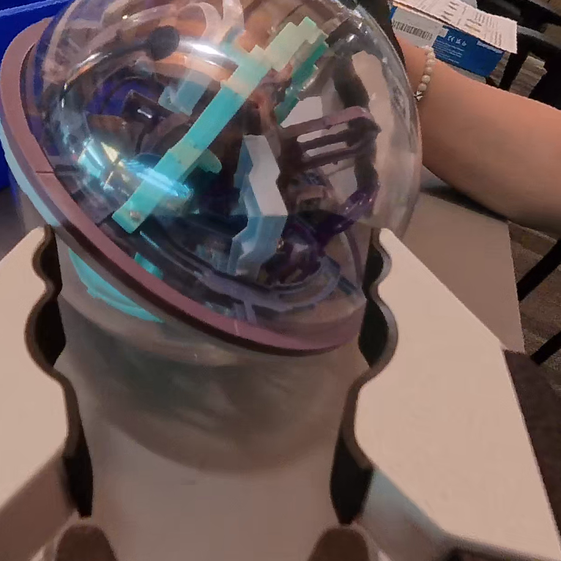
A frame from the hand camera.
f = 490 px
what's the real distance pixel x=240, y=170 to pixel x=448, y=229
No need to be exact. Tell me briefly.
Around 31cm, point to point.

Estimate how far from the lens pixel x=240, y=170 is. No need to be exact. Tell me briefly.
Maybe 14cm.

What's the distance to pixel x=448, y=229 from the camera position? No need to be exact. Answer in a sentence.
That's 41cm.

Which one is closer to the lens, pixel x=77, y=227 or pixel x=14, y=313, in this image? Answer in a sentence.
That's pixel x=14, y=313.

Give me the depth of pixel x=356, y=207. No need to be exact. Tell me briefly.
Estimated at 16cm.

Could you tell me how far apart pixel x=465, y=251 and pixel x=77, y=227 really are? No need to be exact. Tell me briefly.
Estimated: 34cm.

